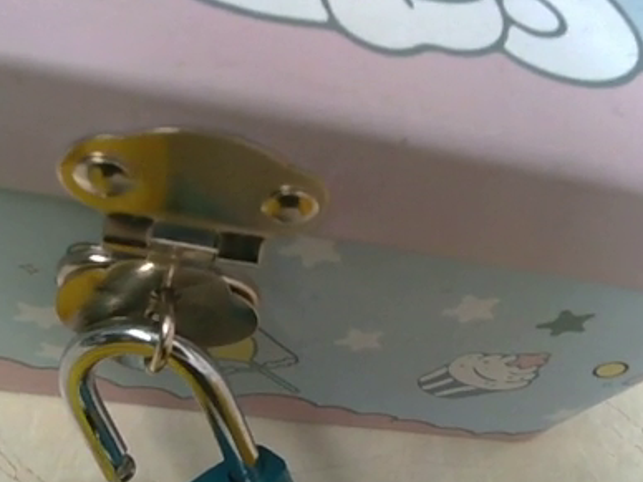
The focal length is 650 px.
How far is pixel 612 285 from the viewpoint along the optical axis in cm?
7.7

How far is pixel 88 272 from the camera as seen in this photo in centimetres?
6.5

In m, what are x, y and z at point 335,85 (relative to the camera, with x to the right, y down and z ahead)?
(0.001, -0.012, 0.052)

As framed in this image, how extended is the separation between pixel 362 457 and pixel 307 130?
0.080 meters

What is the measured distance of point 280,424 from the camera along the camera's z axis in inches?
4.46

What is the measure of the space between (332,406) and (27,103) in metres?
0.075

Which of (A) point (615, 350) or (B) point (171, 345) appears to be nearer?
(B) point (171, 345)

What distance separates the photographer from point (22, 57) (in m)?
0.045

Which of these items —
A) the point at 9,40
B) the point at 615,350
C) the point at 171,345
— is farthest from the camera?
the point at 615,350

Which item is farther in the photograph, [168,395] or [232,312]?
[168,395]

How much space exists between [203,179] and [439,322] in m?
0.040

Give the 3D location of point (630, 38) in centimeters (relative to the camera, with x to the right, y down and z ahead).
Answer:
(3.1, -2.0, 7.0)

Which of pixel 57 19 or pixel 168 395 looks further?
pixel 168 395

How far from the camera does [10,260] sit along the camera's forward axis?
0.069 metres

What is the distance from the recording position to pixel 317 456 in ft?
0.369

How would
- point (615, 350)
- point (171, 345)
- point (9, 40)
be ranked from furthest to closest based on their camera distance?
point (615, 350), point (171, 345), point (9, 40)

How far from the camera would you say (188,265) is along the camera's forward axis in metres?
0.065

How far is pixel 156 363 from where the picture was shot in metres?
0.067

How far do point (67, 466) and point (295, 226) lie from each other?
64 mm

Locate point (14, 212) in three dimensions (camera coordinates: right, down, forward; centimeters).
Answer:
(-3.0, -0.3, 6.2)

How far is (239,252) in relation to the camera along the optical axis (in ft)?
0.213

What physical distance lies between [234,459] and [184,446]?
3.6cm
